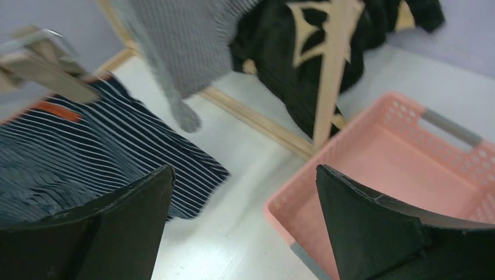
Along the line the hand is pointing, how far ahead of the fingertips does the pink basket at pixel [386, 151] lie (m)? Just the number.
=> 0.184
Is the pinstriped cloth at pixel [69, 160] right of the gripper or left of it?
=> left
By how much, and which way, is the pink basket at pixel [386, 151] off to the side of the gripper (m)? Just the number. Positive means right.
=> +0.249
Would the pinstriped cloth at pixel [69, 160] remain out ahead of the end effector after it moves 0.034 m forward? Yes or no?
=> yes
